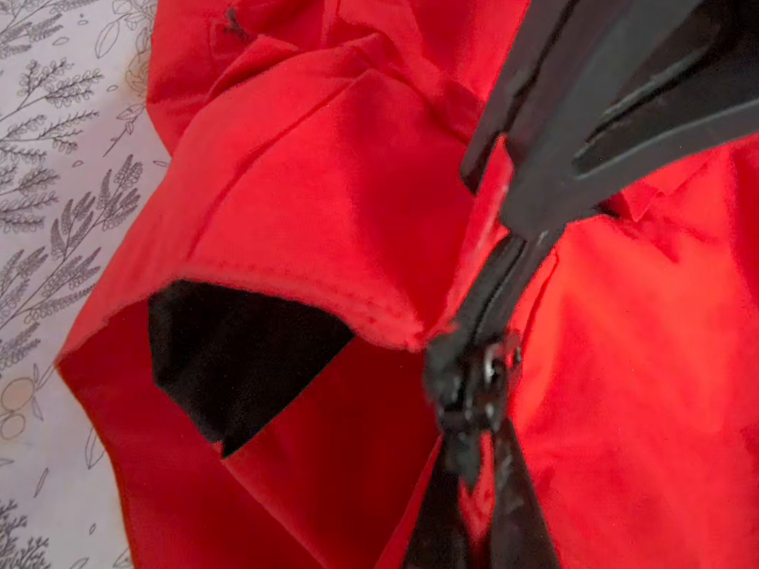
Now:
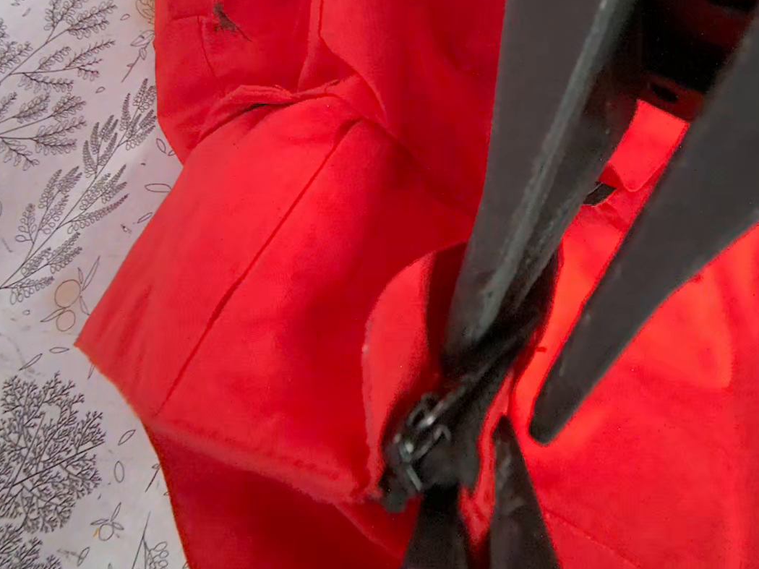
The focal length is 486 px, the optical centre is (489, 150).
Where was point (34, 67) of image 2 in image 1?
[1, 135]
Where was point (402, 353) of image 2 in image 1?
moved
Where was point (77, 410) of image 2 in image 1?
[17, 536]
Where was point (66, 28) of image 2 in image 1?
[44, 95]
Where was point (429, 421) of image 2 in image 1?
moved
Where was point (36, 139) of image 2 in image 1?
out of view
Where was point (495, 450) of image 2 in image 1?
on the gripper
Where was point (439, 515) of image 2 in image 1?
on the gripper
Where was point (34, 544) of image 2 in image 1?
out of view
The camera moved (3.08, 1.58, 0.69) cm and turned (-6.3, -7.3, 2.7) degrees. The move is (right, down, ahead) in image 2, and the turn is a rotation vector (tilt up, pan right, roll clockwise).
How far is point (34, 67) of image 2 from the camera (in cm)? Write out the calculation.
In image 1: (1, 135)
Lens distortion: small
Without the rotation = (1, 135) rotated by (6.3, 7.3, -2.7) degrees = (108, 105)
Disparity in x = 108 - 34 = 74 px
Pixels from centre = 108 - 489 = -381 px
Depth = (focal length × move right - pixels from centre × move ahead) / disparity = (486 × 3.08 - (-381) × 0.69) / 74 = (1496.88 - (-262.89)) / 74 = 1759.77 / 74 = 23.8 cm
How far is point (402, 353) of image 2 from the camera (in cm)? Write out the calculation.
In image 1: it moved, so can't triangulate
Estimated depth ≈ 8.6 cm
